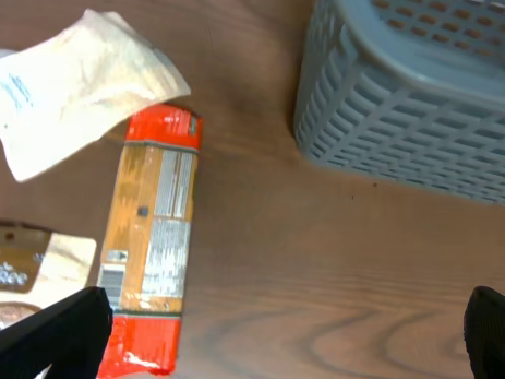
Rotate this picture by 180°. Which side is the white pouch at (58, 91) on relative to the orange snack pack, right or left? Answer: Right
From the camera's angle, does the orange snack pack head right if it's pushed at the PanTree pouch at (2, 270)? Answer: No
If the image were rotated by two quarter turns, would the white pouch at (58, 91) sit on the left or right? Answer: Right
